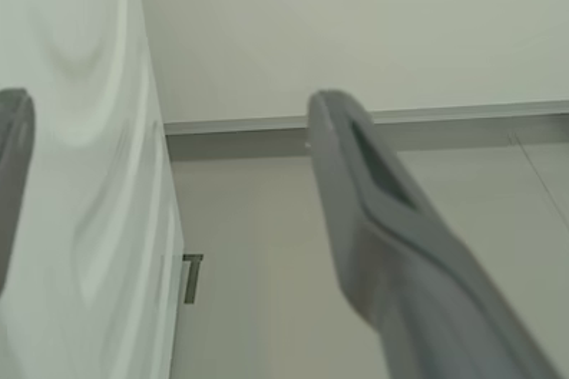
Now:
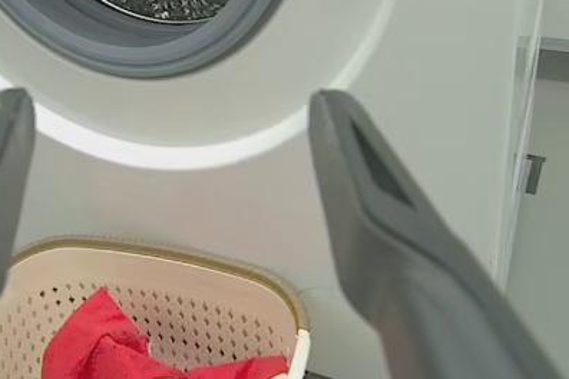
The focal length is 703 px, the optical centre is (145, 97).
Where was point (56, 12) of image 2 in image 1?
out of view
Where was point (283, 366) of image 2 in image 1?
out of view
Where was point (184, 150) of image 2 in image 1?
out of view
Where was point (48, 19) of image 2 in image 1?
out of view
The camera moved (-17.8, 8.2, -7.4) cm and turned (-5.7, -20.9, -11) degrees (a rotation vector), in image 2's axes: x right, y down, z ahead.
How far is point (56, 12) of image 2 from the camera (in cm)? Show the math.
Same point in image 1: out of view, so can't triangulate
Depth by eye ≈ 64.2 cm
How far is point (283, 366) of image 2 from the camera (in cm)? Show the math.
Same point in image 1: out of view, so can't triangulate
Depth by eye ≈ 58.4 cm
